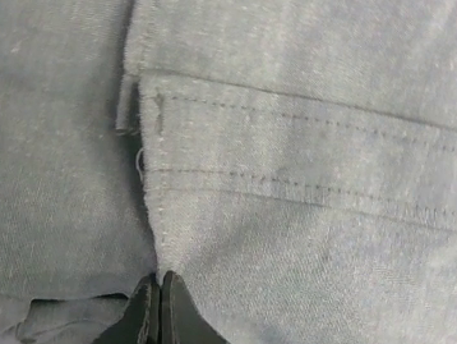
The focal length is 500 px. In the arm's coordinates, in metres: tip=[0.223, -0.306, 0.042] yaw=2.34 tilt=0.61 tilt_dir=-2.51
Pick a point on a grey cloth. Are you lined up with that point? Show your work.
Grey cloth: pixel (351, 81)
Spot straight below the gripper: (157, 271)
Offset right in the picture ≈ 0.062 m
Offset up in the picture ≈ 0.058 m
Picture right, in the arm's axes = (cos(yaw), sin(yaw)) = (cos(2.34), sin(2.34)) = (-0.696, 0.718)
Picture up, in the arm's axes = (-sin(yaw), cos(yaw)) = (-0.718, -0.696)
Move = offset right × picture right + offset up × picture up = 0.062 × (-0.696, 0.718) + 0.058 × (-0.718, -0.696) = (-0.085, 0.004) m
Target = tip + move = (0.223, -0.306) + (-0.085, 0.004) = (0.138, -0.302) m
Length of the move = √((-0.085)² + 0.004²) = 0.085 m
Lined up (within 0.02 m)? 0.085 ≥ 0.02, so no
